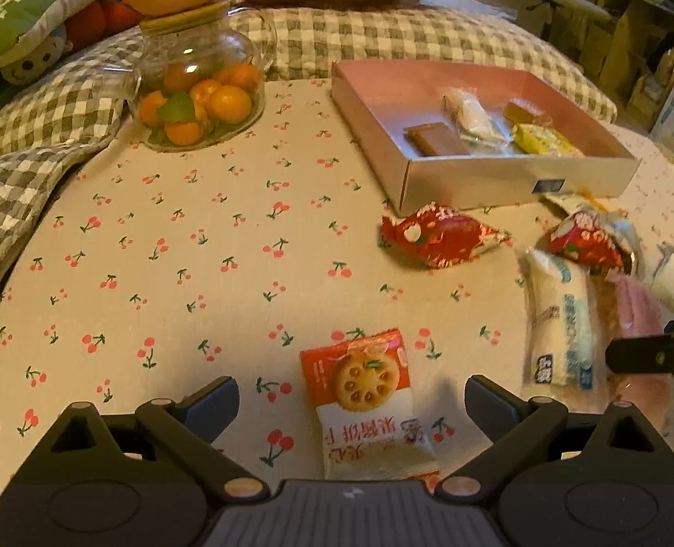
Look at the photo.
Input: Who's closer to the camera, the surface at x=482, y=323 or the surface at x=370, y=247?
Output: surface at x=482, y=323
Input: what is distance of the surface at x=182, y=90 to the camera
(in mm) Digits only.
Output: 291
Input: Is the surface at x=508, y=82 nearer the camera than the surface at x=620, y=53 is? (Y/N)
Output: Y
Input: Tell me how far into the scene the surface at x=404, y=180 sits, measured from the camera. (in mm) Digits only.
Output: 221
